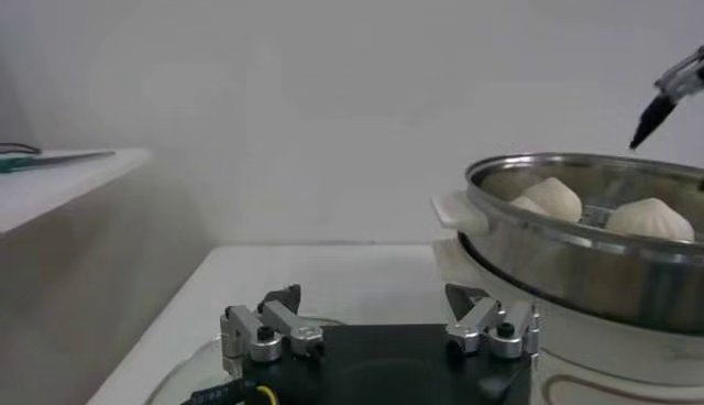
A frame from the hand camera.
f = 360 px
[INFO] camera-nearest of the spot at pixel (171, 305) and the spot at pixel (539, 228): The spot at pixel (539, 228).
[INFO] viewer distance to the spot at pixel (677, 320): 26 cm.
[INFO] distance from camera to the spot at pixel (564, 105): 64 cm.
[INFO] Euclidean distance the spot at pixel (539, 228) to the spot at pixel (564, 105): 46 cm.
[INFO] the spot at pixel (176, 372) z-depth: 43 cm.
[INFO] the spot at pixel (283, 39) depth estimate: 61 cm.
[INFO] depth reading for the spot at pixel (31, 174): 46 cm.
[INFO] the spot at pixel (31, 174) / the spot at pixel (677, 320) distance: 70 cm.
